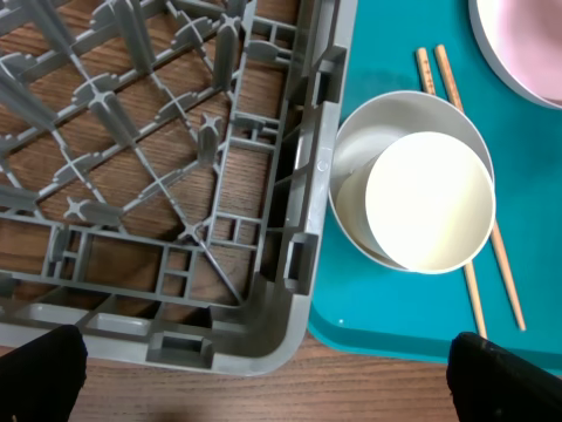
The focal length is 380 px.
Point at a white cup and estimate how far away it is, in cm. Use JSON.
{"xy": [416, 198], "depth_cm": 20.6}
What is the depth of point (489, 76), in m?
0.315
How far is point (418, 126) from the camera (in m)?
0.270
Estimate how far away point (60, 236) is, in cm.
23.5
